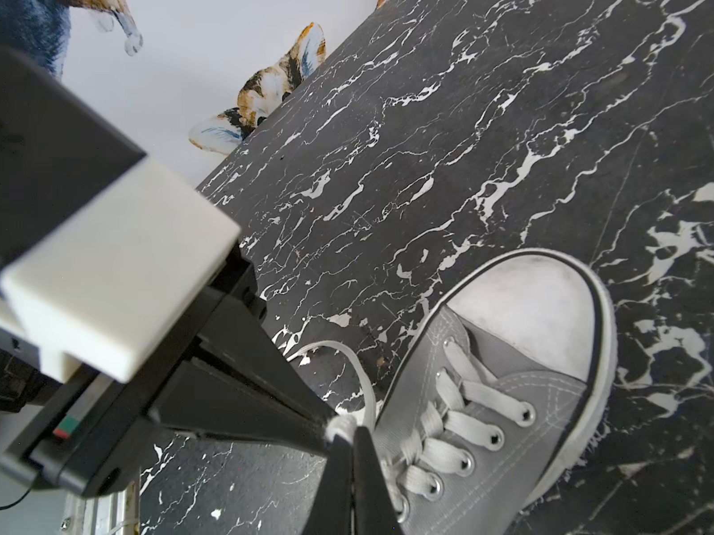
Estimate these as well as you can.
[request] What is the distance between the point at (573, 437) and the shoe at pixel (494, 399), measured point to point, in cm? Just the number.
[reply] 3.7
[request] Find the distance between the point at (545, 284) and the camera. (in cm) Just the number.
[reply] 14.8
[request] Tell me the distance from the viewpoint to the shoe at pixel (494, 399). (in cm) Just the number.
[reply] 13.1
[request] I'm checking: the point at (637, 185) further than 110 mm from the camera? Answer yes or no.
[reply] yes
